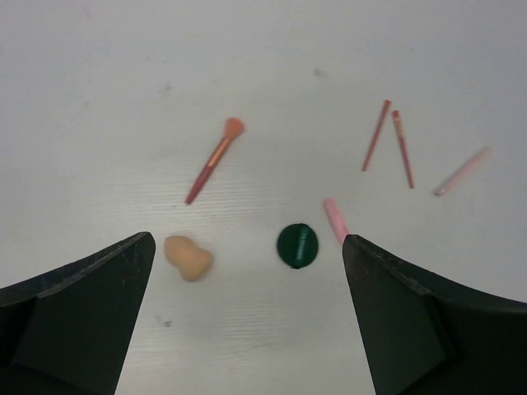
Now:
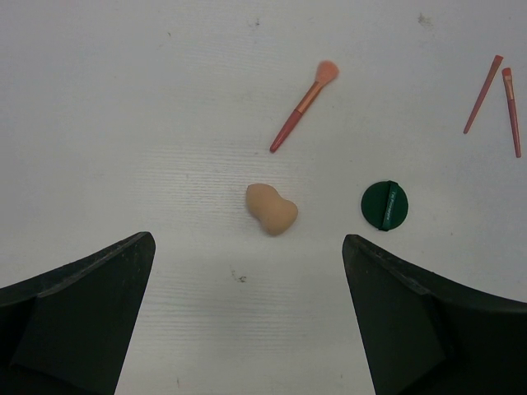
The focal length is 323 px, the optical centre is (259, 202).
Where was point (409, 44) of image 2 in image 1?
[308, 95]
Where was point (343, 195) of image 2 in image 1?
[256, 237]
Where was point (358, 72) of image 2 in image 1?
[263, 125]
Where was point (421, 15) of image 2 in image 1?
[317, 69]
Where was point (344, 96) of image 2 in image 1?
[251, 148]
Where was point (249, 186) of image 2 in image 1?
[166, 238]
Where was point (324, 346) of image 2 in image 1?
[248, 378]
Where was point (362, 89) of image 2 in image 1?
[268, 139]
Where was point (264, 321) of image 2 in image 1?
[190, 361]
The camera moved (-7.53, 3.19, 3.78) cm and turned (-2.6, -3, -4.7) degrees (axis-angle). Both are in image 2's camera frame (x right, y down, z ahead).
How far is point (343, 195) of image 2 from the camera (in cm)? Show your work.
In image 1: (256, 237)
Lens distortion: small
Without the rotation = (256, 237) rotated by (2.6, 3, 4.7) degrees = (271, 223)
Disparity in x = 271 − 343 = -72 px
Pixels from centre = 271 − 259 = 12 px
Depth = (focal length × move right − pixels from centre × move ahead) ÷ disparity = (323 × (-7.53) − 12 × 3.78) ÷ (-72) = (-2432.19 − 45.36) ÷ (-72) = -2477.55 ÷ (-72) = 34.4 cm
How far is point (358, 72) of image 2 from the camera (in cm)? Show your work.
In image 1: (263, 125)
Lens distortion: small
Without the rotation = (263, 125) rotated by (2.6, 3, 4.7) degrees = (287, 110)
Disparity in x = 287 − 358 = -71 px
Pixels from centre = 287 − 259 = 28 px
Depth = (focal length × move right − pixels from centre × move ahead) ÷ disparity = (323 × (-7.53) − 28 × 3.78) ÷ (-71) = (-2432.19 − 105.84) ÷ (-71) = -2538.03 ÷ (-71) = 35.7 cm
